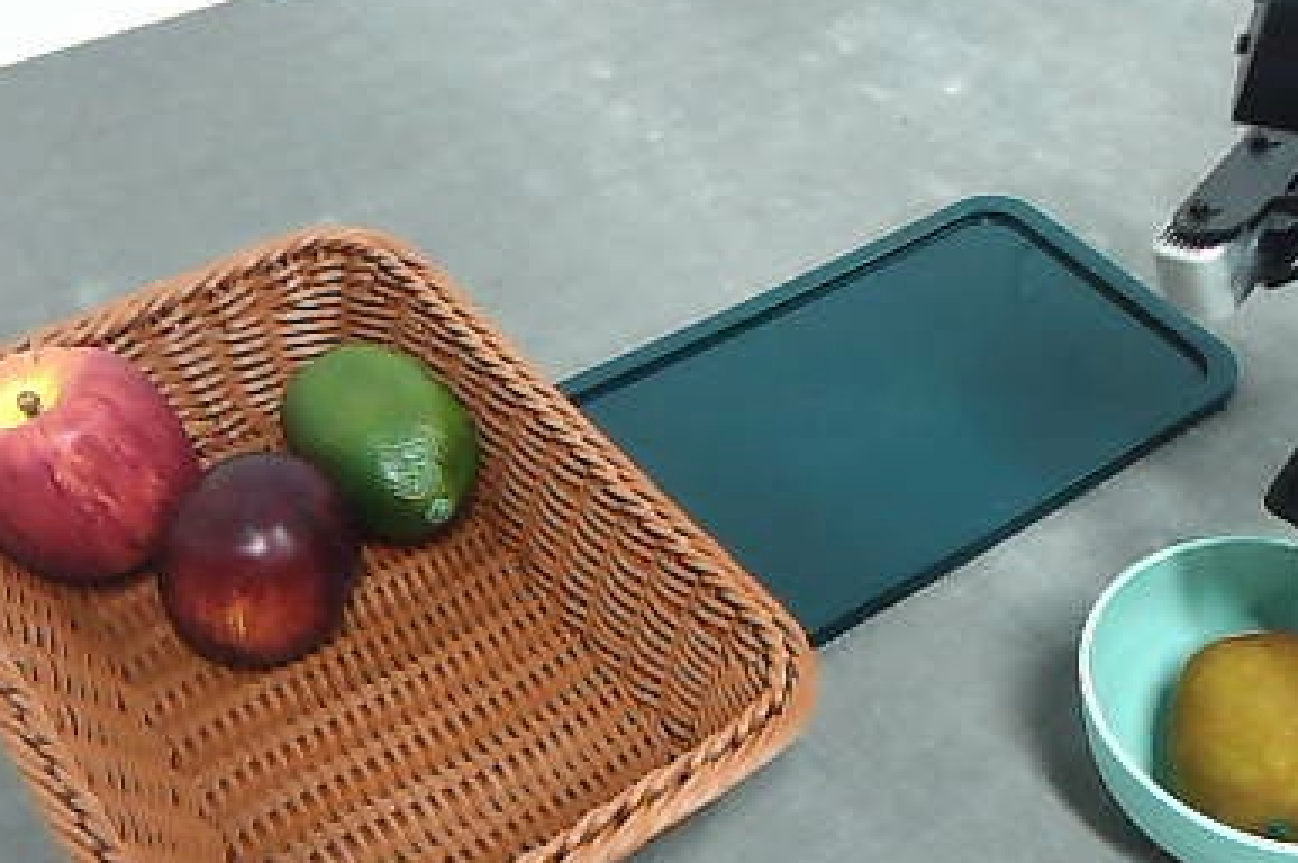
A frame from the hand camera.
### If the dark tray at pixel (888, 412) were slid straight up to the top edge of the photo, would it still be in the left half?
no

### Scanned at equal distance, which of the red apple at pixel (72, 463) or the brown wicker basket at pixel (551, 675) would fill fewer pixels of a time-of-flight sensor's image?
the red apple

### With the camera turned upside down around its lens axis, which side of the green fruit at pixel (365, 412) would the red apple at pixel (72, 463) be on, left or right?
right

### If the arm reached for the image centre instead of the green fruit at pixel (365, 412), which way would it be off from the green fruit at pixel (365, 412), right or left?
right

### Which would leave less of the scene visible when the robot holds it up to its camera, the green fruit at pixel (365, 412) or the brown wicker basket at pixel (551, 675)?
the brown wicker basket

